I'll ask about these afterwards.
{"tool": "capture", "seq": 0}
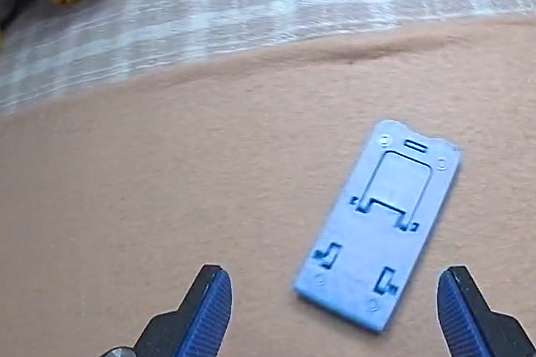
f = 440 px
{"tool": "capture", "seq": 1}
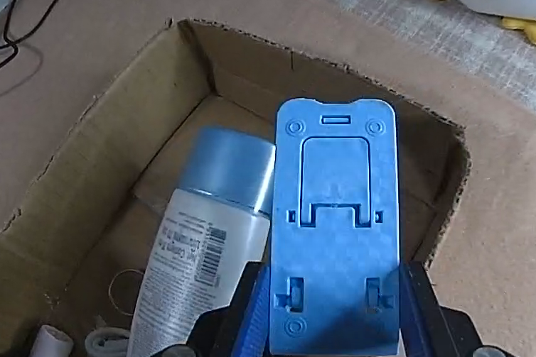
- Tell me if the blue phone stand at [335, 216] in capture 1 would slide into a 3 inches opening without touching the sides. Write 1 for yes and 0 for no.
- 1
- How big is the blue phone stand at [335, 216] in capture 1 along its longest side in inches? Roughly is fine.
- 3 inches
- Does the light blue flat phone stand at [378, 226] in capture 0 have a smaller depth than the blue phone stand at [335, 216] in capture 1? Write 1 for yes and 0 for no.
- 0
